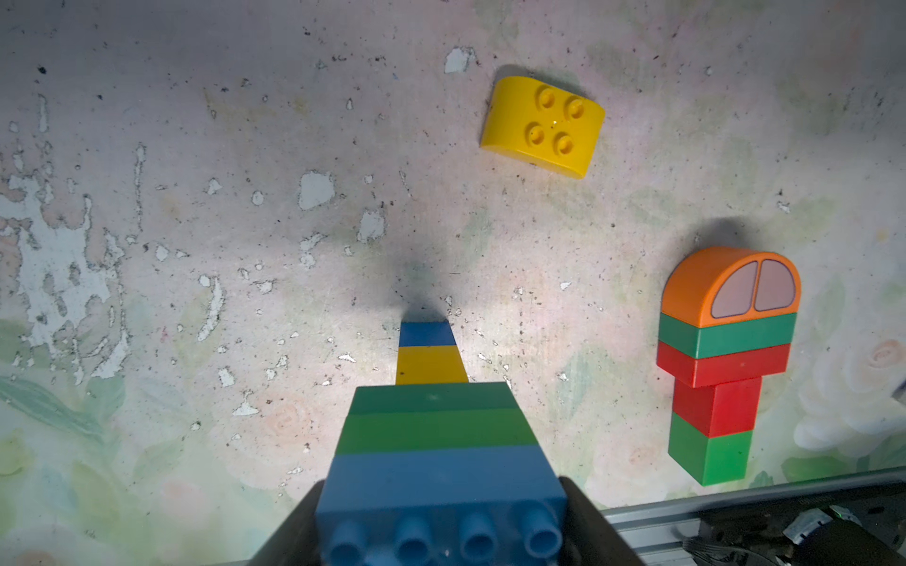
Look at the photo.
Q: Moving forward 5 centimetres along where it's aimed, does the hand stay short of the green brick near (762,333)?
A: yes
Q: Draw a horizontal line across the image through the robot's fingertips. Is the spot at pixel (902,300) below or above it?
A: The spot at pixel (902,300) appears above the robot's fingertips in the image.
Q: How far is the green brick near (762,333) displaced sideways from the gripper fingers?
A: Best guess: 19 centimetres right.
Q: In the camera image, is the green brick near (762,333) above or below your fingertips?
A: The green brick near (762,333) appears above the fingertips in the camera image.
